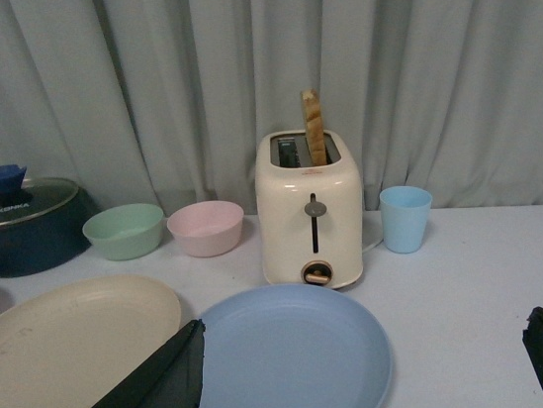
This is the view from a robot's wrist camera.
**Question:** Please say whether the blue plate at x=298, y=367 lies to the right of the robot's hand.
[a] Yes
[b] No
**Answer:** b

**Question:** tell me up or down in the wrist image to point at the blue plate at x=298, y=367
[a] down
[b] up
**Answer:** a

